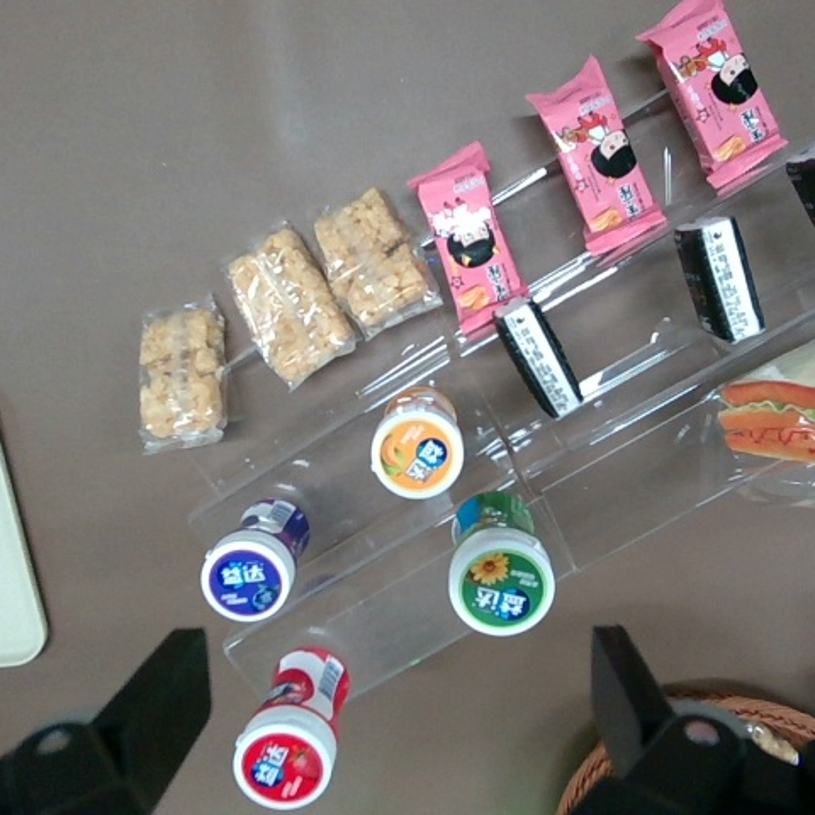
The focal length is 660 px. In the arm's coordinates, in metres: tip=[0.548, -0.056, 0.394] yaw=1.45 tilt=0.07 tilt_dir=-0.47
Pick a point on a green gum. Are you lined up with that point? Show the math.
Green gum: at (503, 579)
Where the gripper would land: (441, 424)
Offset right in the image ≈ 0.033 m
Offset up in the image ≈ -0.069 m
Image right, in the arm's axes = (cos(yaw), sin(yaw)) = (cos(1.45), sin(1.45)) = (0.121, 0.993)
Image up, in the arm's axes = (-sin(yaw), cos(yaw)) = (-0.993, 0.121)
Move = offset right × image right + offset up × image up = 0.033 × (0.121, 0.993) + (-0.069) × (-0.993, 0.121) = (0.073, 0.024) m
Goal = tip + move = (0.548, -0.056) + (0.073, 0.024) = (0.621, -0.032) m
Distance to move = √(0.073² + 0.024²) = 0.077 m
Lined up (within 0.02 m)? 0.077 ≥ 0.02, so no
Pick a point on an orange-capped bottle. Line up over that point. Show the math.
Orange-capped bottle: at (418, 452)
Where the gripper would land: (441, 424)
Offset right in the image ≈ -0.013 m
Offset up in the image ≈ -0.017 m
Image right, in the arm's axes = (cos(yaw), sin(yaw)) = (cos(1.45), sin(1.45)) = (0.121, 0.993)
Image up, in the arm's axes = (-sin(yaw), cos(yaw)) = (-0.993, 0.121)
Move = offset right × image right + offset up × image up = -0.013 × (0.121, 0.993) + (-0.017) × (-0.993, 0.121) = (0.015, -0.015) m
Goal = tip + move = (0.548, -0.056) + (0.015, -0.015) = (0.563, -0.071) m
Distance to move = √(0.015² + (-0.015)²) = 0.021 m
Already lined up (within 0.02 m)? 0.021 ≥ 0.02, so no
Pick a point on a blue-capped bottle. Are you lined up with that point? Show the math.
Blue-capped bottle: at (250, 573)
Where the gripper would land: (441, 424)
Offset right in the image ≈ -0.119 m
Offset up in the image ≈ -0.092 m
Image right, in the arm's axes = (cos(yaw), sin(yaw)) = (cos(1.45), sin(1.45)) = (0.121, 0.993)
Image up, in the arm's axes = (-sin(yaw), cos(yaw)) = (-0.993, 0.121)
Move = offset right × image right + offset up × image up = -0.119 × (0.121, 0.993) + (-0.092) × (-0.993, 0.121) = (0.077, -0.129) m
Goal = tip + move = (0.548, -0.056) + (0.077, -0.129) = (0.625, -0.185) m
Distance to move = √(0.077² + (-0.129)²) = 0.150 m
Lined up (within 0.02 m)? 0.150 ≥ 0.02, so no
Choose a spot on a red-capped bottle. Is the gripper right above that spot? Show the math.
Red-capped bottle: at (289, 747)
Where the gripper would land: (441, 424)
Offset right in the image ≈ -0.084 m
Offset up in the image ≈ -0.167 m
Image right, in the arm's axes = (cos(yaw), sin(yaw)) = (cos(1.45), sin(1.45)) = (0.121, 0.993)
Image up, in the arm's axes = (-sin(yaw), cos(yaw)) = (-0.993, 0.121)
Move = offset right × image right + offset up × image up = -0.084 × (0.121, 0.993) + (-0.167) × (-0.993, 0.121) = (0.156, -0.104) m
Goal = tip + move = (0.548, -0.056) + (0.156, -0.104) = (0.704, -0.160) m
Distance to move = √(0.156² + (-0.104)²) = 0.187 m
Lined up (within 0.02 m)? 0.187 ≥ 0.02, so no
